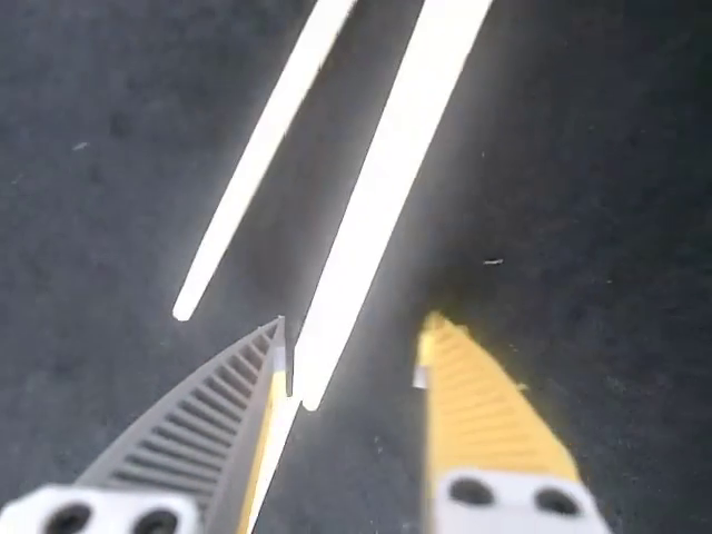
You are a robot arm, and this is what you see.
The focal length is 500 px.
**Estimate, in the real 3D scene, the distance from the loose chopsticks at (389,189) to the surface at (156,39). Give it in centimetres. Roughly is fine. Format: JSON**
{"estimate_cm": 6}

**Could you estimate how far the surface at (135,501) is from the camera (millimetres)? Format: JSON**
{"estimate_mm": 71}

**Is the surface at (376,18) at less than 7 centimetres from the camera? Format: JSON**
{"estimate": false}

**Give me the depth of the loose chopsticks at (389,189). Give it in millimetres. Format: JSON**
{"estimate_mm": 119}

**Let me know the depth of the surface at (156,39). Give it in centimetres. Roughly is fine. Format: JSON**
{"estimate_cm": 11}

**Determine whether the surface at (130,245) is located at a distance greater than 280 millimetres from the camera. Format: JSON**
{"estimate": false}

